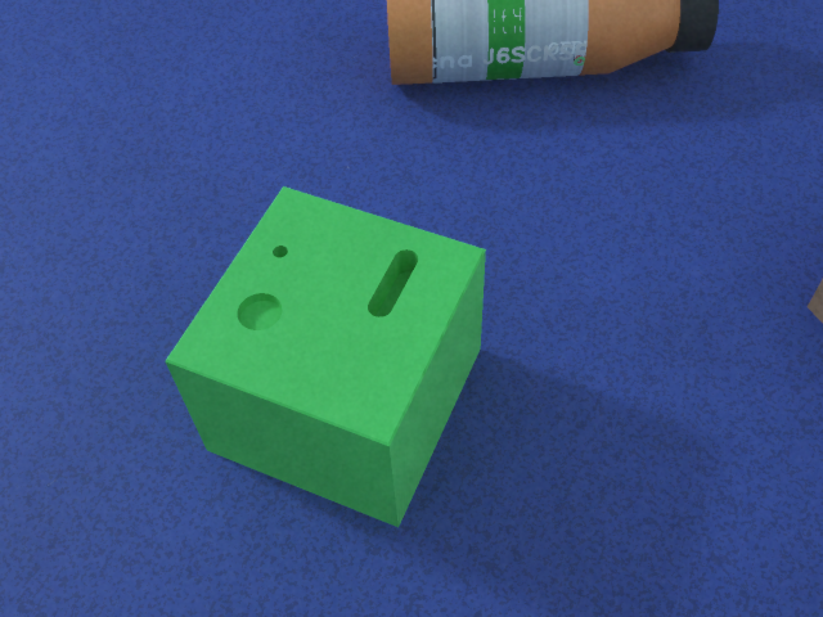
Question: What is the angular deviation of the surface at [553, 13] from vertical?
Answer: 41 deg

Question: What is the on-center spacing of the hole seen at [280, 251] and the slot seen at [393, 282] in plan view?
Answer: 32 millimeters

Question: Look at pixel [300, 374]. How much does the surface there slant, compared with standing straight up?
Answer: 90 deg

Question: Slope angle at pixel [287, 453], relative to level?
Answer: 90 deg

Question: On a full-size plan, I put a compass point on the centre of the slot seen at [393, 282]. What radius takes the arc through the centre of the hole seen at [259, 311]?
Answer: 35 millimeters

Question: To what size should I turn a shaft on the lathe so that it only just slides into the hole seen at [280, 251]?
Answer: 4 millimeters

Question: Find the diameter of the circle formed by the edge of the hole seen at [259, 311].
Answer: 11 millimeters

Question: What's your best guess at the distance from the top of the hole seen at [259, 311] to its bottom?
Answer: 3 millimeters

